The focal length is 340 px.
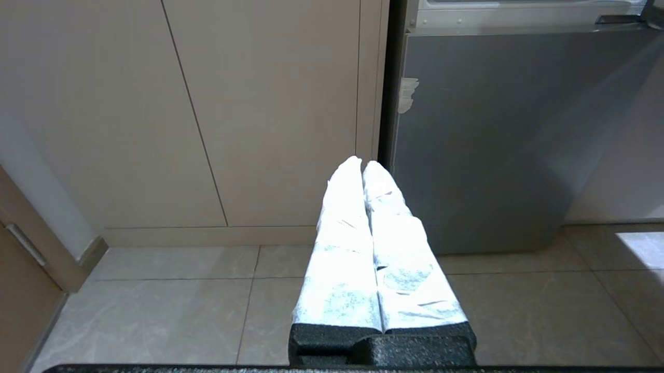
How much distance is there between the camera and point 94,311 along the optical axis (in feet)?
3.62

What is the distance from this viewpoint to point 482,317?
1078 millimetres

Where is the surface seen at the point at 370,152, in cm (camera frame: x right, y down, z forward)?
(11.5, -12.4, 104.5)

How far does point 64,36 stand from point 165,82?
23.3 centimetres

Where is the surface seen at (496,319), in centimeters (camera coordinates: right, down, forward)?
(52.0, 40.4, 107.4)

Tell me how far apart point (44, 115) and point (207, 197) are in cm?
49.1

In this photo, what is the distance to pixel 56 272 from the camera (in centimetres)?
107.1

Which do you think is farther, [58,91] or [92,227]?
[92,227]

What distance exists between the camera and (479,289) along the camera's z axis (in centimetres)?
116.0

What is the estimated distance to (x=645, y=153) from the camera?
1.11m

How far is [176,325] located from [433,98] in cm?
101.6

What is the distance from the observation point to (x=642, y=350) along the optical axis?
986 mm

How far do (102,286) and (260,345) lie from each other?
24.55 inches

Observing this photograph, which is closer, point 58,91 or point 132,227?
point 58,91

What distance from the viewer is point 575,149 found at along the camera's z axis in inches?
37.65

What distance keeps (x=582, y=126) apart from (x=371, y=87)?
57.9 centimetres

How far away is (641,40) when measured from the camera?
2.511 feet

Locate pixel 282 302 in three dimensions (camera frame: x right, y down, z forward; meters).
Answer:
(-0.167, 0.365, 1.125)

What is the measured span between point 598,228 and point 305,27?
1367 millimetres

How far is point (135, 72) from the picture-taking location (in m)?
0.86
